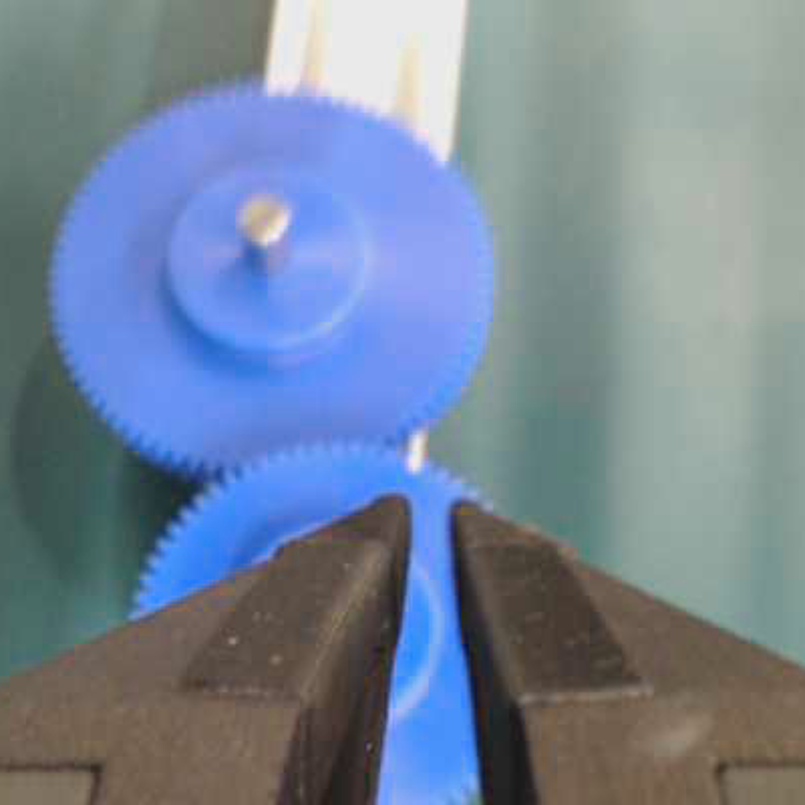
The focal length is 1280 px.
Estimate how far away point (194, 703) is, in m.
0.096
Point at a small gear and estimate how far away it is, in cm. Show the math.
Position in the image: (272, 276)
Opposite edges: (53, 309), (487, 234)
Size in pixels = √((487 - 53)² + (309 - 234)²) = 440 px
True size ≈ 11.8 cm
Distance from the camera = focal length × true size / size in pixels = 1280 × 11.8 / 440 = 34.3 cm
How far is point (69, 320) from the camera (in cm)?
34.0
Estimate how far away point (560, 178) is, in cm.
41.9
